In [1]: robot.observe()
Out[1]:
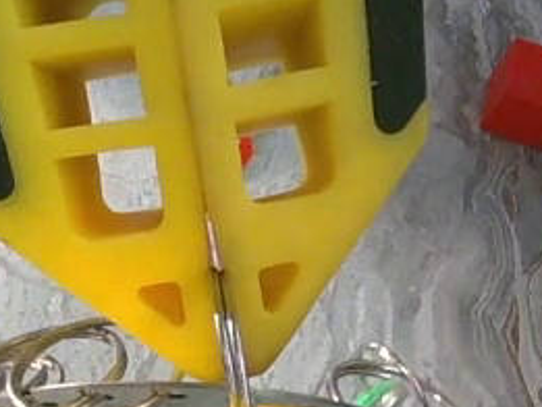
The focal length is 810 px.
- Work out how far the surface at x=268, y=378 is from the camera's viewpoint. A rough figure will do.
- 28 centimetres
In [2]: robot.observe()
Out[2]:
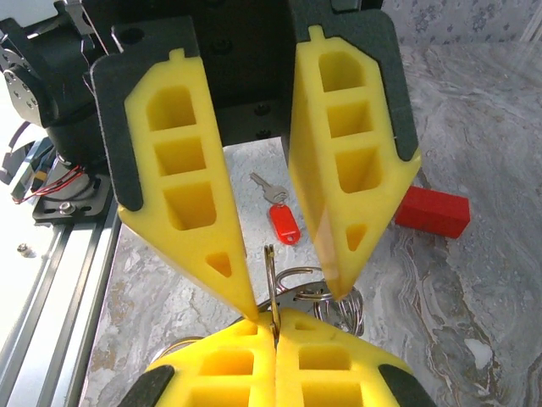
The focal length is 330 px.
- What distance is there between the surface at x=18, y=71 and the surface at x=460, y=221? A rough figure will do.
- 40 centimetres
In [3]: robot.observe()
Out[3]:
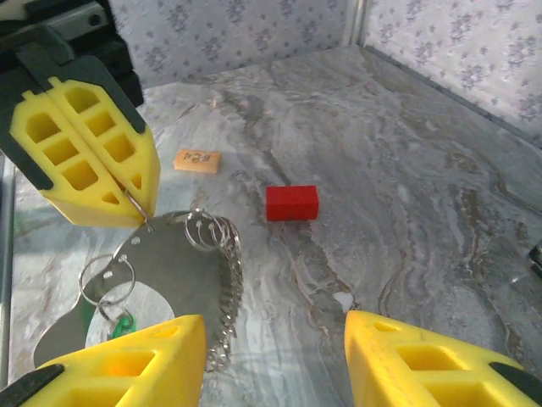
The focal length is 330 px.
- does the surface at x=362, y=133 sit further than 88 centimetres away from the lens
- no
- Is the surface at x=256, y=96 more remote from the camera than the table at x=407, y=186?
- yes
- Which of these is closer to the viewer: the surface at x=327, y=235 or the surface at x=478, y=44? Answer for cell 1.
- the surface at x=327, y=235
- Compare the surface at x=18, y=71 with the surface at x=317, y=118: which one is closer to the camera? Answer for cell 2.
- the surface at x=317, y=118
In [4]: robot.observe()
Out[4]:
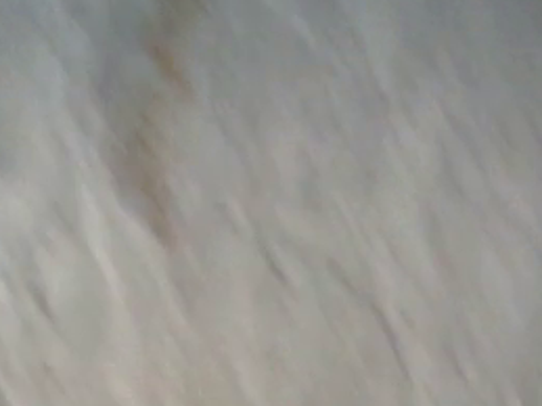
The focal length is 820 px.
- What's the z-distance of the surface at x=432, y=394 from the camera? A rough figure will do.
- 10 centimetres
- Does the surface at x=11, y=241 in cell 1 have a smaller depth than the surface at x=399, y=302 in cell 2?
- yes
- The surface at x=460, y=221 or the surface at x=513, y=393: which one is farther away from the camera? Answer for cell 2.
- the surface at x=460, y=221
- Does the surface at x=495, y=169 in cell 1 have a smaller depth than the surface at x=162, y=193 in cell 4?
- no
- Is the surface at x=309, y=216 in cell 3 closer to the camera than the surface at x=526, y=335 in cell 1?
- no
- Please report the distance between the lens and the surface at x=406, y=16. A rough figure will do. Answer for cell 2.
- 61 centimetres
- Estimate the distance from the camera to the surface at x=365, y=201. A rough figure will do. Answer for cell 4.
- 10 centimetres
